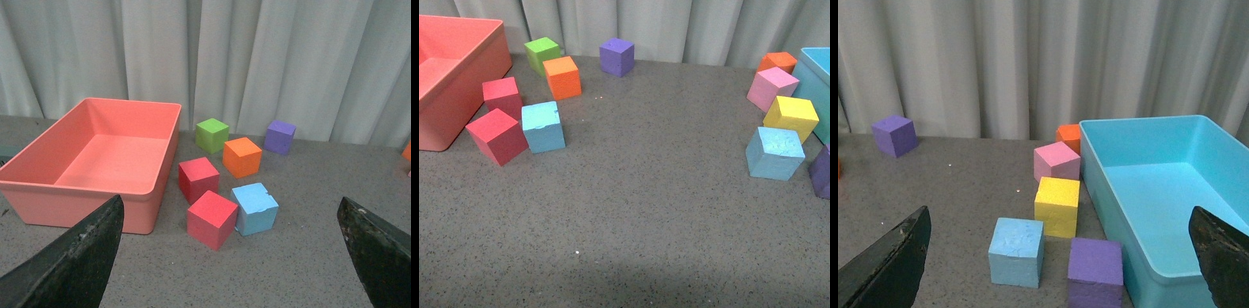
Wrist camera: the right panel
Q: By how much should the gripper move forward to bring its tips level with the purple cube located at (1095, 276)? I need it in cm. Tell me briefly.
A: 14.1 cm or so.
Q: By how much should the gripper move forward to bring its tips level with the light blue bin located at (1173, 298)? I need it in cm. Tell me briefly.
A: 11.6 cm or so.
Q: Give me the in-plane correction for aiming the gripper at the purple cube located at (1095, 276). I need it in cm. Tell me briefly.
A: 6.3 cm to the right and 21.7 cm down should do it.
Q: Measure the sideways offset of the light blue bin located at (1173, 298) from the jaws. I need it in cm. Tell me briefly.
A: Should be 13.7 cm to the right.
